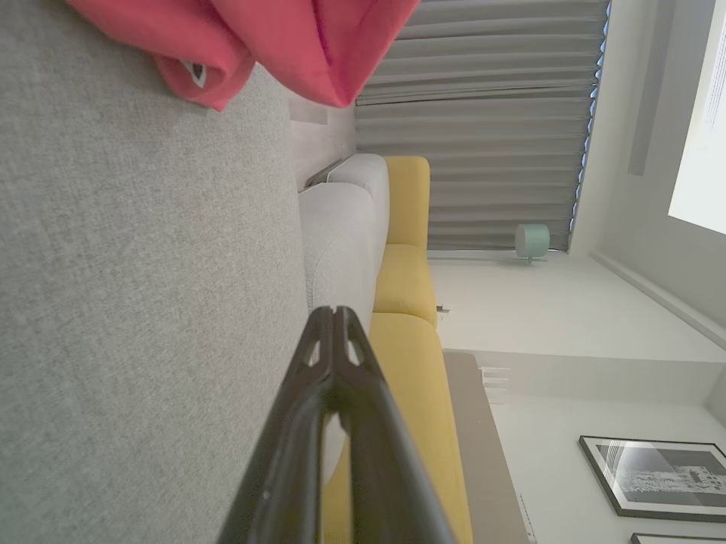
Q1. Tell me the distance between the camera and the surface at [195, 36]. [inches] Just the number.
A1. 5.3

Q2. Camera-to-surface at [699, 38] range (inches)? Just the number.
A2. 98.8

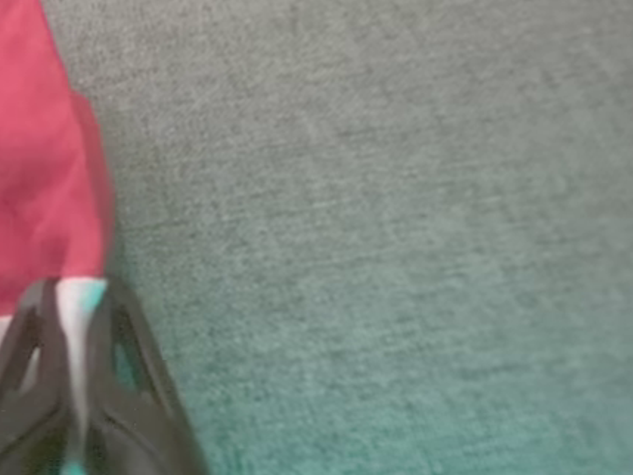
Q3. Tell me the distance between the camera and the surface at [363, 456]. [inches] Just the number.
A3. 3.8

Q4. Camera-to-surface at [24, 345] range (inches)? Just the number.
A4. 3.2

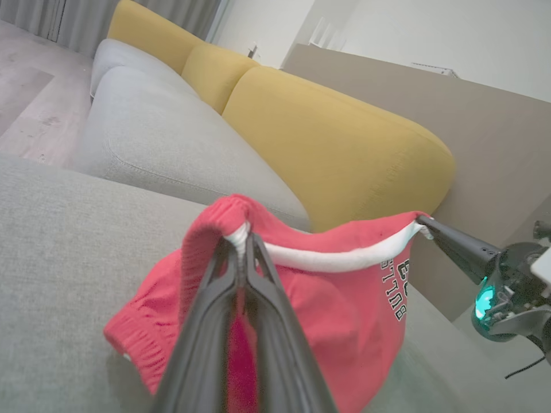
Q5. Tell me the distance between the camera and the surface at [99, 246]. [inches] Just the number.
A5. 8.2

Q6. Camera-to-surface at [398, 14] range (inches)? Just the number.
A6. 62.1

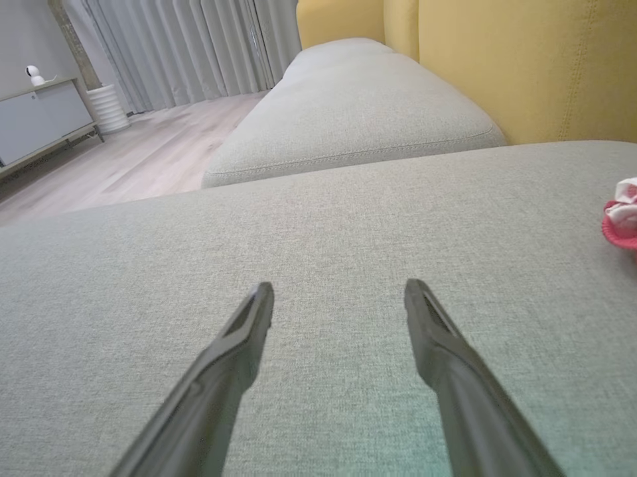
Q7. Tell me the distance between the camera and the surface at [141, 131]. [inches] Just the number.
A7. 111.4

Q8. Camera-to-surface at [360, 42] range (inches)? Just the number.
A8. 75.7

